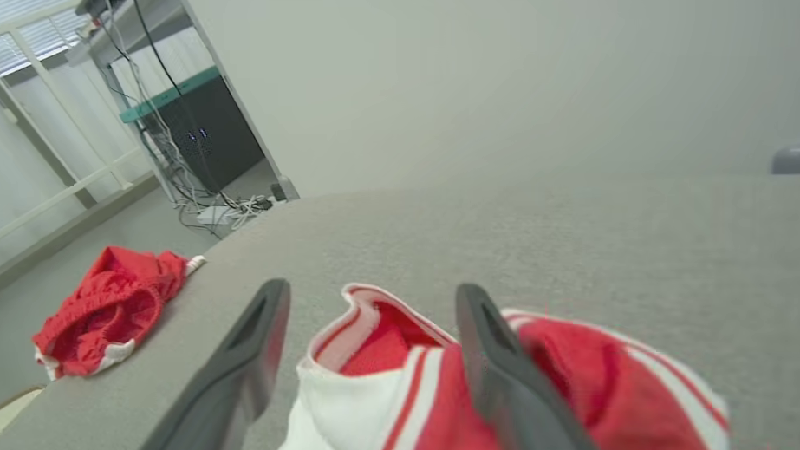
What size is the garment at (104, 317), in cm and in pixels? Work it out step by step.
Real span ≈ 15.3 cm
Endpoints: (53, 380), (155, 256)
Span in the image = √((155 − 53)² + (380 − 256)²) = 161 px
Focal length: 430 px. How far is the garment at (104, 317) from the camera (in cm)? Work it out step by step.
Distance from the camera = focal length × real span / span in the image = 430 × 15.3 / 161 = 40.9 cm
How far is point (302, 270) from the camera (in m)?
0.40
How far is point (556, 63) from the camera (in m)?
0.56
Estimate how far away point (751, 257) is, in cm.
22.0
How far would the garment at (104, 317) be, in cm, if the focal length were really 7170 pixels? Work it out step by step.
Distance from the camera = focal length × real span / span in the image = 7170 × 15.3 / 161 = 681.4 cm
